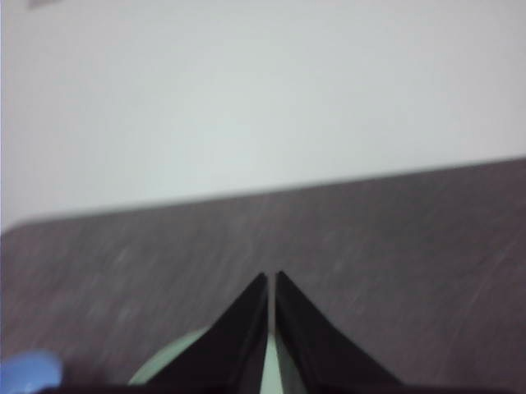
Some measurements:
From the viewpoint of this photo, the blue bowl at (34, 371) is 0.423 m away.
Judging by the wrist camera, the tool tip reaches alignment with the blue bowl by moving down.
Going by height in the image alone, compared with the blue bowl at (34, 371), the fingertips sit higher.
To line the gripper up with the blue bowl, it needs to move 0.270 m to the left.
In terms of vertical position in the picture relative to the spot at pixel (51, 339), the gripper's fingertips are further up.
